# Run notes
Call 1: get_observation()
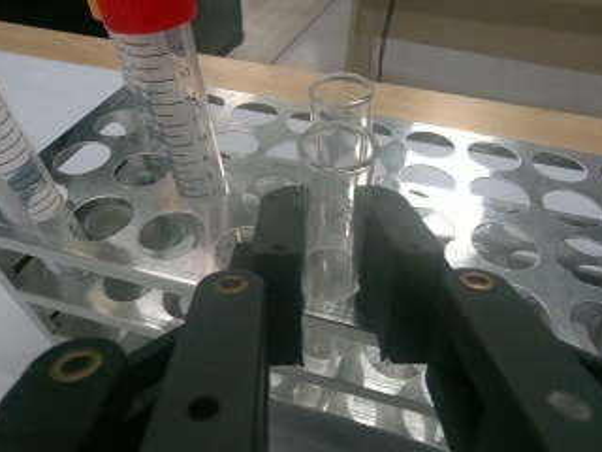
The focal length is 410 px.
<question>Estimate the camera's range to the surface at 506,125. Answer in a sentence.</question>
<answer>Its depth is about 13.7 inches.</answer>
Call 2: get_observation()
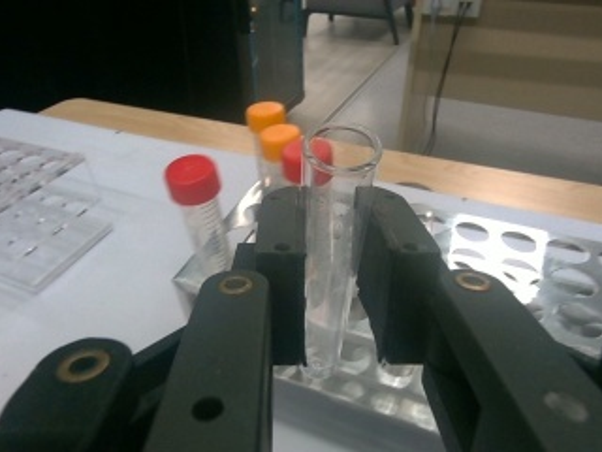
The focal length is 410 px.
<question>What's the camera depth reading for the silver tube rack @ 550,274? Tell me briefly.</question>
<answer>7.7 inches, roughly.</answer>
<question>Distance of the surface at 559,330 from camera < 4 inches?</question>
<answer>no</answer>
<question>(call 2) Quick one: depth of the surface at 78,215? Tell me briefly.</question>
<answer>Somewhere near 12.3 inches.</answer>
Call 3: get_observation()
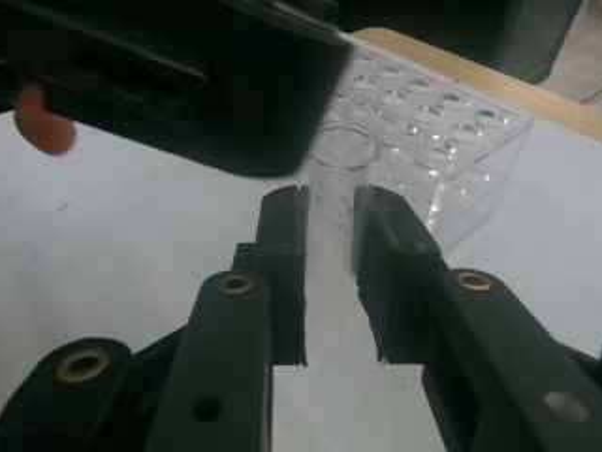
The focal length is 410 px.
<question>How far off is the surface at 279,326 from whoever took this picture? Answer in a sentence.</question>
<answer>That's 3.2 inches.</answer>
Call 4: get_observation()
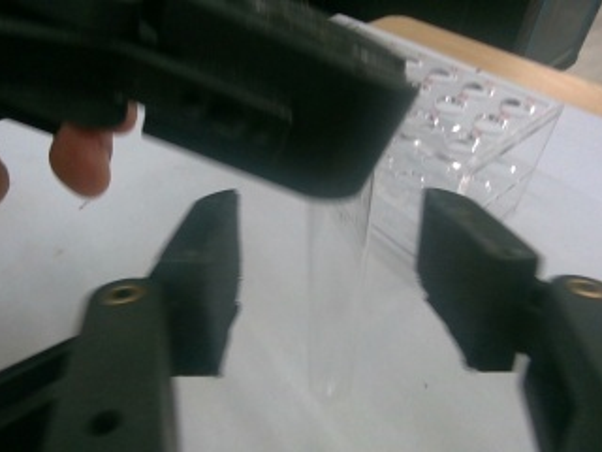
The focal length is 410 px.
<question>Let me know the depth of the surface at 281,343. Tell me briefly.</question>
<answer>7.8 inches or so.</answer>
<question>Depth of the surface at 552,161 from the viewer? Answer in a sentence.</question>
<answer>Its depth is about 11.6 inches.</answer>
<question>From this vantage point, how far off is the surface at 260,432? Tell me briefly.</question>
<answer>6.7 inches, roughly.</answer>
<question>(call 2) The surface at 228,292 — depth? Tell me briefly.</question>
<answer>Roughly 2.8 inches.</answer>
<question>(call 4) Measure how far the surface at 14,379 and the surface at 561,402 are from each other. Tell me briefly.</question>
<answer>Close to 3.4 inches.</answer>
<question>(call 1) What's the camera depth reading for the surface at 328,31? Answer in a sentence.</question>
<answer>That's 92.4 inches.</answer>
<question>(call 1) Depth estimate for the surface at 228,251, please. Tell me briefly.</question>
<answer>Roughly 4.4 inches from the viewpoint.</answer>
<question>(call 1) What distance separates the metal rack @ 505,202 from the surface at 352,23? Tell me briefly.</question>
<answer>Straight line: 57.1 inches.</answer>
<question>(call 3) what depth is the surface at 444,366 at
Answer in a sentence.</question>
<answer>The surface at 444,366 sits about 2.9 inches away.</answer>
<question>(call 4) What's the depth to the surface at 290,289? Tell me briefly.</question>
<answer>Close to 8.7 inches.</answer>
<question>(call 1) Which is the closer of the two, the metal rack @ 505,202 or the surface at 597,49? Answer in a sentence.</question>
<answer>The closer one is the metal rack @ 505,202.</answer>
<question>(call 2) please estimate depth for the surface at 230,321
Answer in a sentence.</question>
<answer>It's about 2.5 inches away.</answer>
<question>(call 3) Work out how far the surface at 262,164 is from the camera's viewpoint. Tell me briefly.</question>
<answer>Somewhere near 2.4 inches.</answer>
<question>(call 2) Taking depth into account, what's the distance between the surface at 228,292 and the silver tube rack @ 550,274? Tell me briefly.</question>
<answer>~7.2 inches</answer>
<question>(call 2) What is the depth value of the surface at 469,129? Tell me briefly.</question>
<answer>79.2 inches from the camera.</answer>
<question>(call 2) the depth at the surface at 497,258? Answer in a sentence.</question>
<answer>It's 8.0 inches away.</answer>
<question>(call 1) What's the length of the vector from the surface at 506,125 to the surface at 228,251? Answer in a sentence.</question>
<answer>My estimate is 12.6 inches.</answer>
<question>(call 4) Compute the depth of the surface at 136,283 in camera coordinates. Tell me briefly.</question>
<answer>2.9 inches or so.</answer>
